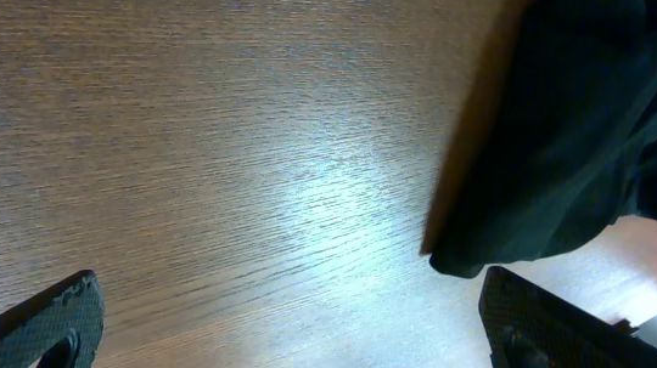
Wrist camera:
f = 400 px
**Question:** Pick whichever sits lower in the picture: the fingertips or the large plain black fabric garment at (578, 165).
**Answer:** In the picture, the fingertips appear lower than the large plain black fabric garment at (578, 165).

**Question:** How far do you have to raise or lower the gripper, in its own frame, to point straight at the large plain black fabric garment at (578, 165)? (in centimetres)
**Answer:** The up/down offset of the large plain black fabric garment at (578, 165) from the tool axis, in the end effector's frame, is 4.3cm down.

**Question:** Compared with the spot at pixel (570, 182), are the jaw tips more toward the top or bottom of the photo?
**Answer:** The jaw tips are nearer the bottom of the photo than the spot at pixel (570, 182).

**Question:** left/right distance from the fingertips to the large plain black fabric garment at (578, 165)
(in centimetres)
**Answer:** Should be 17.7cm to the right.

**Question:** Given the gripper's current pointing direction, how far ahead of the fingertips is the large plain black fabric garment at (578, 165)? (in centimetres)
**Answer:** The large plain black fabric garment at (578, 165) is 14.4cm ahead.

